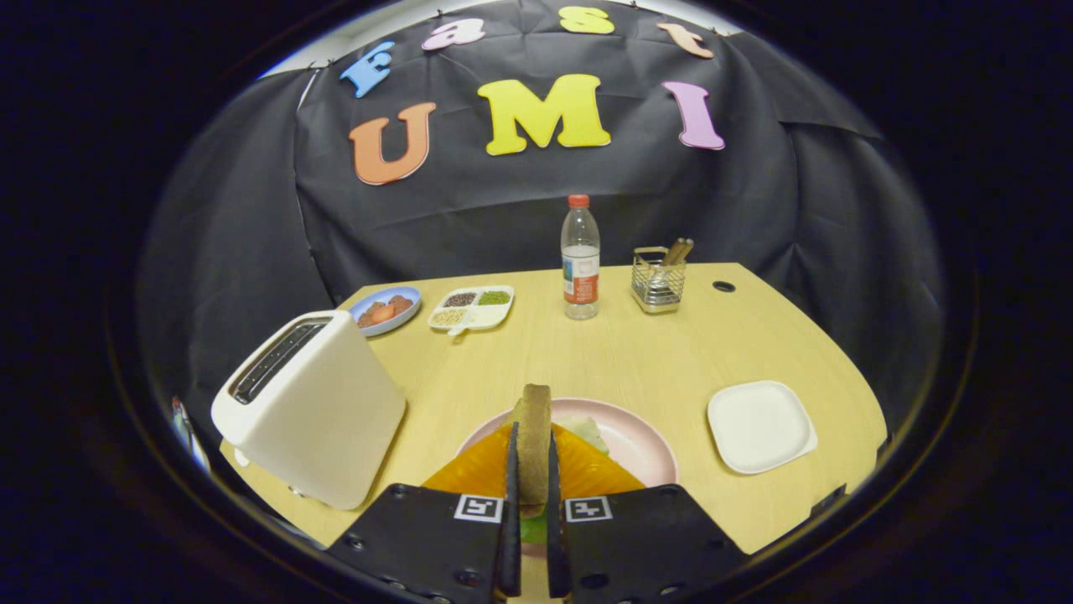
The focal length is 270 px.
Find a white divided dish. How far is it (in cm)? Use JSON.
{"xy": [479, 317], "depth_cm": 48.9}
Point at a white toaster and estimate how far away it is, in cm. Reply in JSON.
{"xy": [325, 384], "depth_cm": 16.7}
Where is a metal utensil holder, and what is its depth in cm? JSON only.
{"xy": [657, 283], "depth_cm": 45.3}
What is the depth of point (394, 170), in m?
0.64
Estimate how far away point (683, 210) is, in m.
0.71
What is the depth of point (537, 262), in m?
0.81
